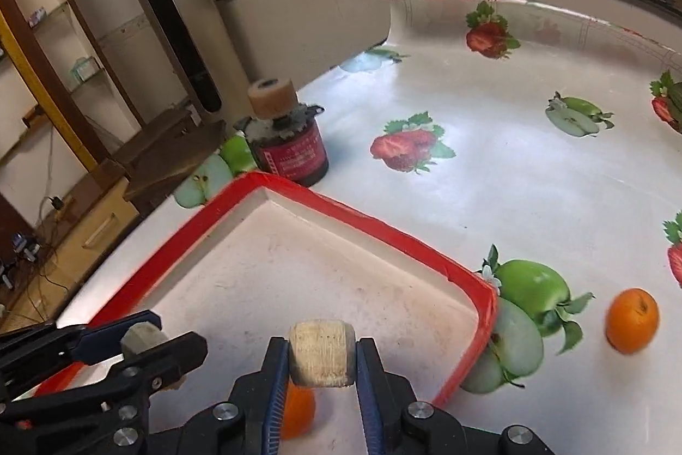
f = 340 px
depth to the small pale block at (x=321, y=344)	11 centimetres.
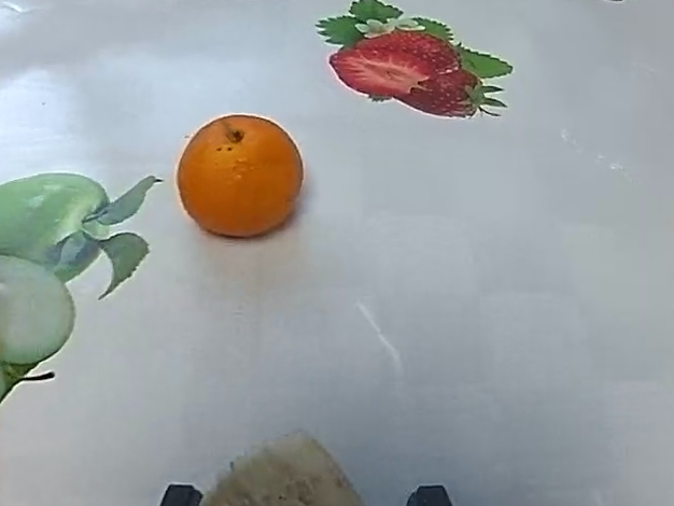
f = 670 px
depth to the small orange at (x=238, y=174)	17 centimetres.
